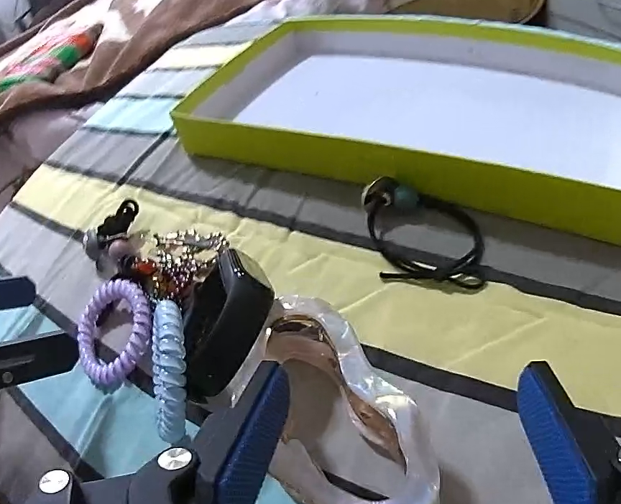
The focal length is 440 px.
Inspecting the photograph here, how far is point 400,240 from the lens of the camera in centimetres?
20.1

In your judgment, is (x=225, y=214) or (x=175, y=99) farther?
(x=175, y=99)

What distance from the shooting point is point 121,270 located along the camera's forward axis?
0.22m

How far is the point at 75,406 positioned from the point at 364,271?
15.7 centimetres

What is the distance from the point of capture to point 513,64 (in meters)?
0.27

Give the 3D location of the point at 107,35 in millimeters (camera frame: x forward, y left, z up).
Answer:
(797, 457, 452)

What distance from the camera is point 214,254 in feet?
0.72

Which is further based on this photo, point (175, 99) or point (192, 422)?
point (175, 99)

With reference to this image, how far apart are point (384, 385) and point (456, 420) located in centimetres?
3.9

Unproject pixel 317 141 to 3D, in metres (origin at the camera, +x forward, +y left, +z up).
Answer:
(0.216, -0.002, 0.055)

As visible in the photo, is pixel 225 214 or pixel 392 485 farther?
pixel 225 214

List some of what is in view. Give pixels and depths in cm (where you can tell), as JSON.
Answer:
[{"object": "empty lime-green box", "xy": [404, 158], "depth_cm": 19.5}, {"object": "black wristband", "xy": [228, 334], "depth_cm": 14.3}, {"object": "blue coil tie", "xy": [168, 362]}, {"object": "purple coil tie", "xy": [114, 334]}, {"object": "black cord tie", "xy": [425, 237]}]

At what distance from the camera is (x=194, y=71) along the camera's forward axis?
401mm

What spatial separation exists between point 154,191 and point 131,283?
3.55 inches

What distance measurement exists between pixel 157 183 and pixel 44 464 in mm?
186

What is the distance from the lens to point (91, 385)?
0.19 m

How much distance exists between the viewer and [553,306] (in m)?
0.16

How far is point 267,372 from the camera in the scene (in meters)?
0.11
